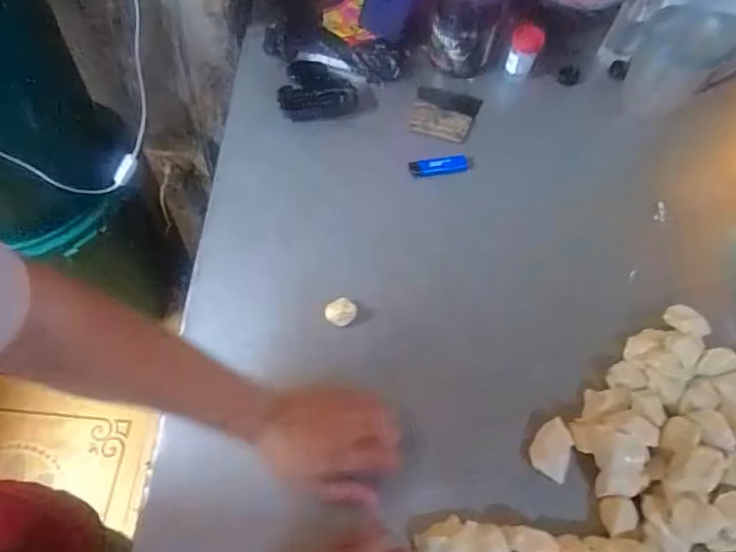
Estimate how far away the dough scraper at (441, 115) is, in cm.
74.7
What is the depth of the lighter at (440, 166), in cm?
70.7
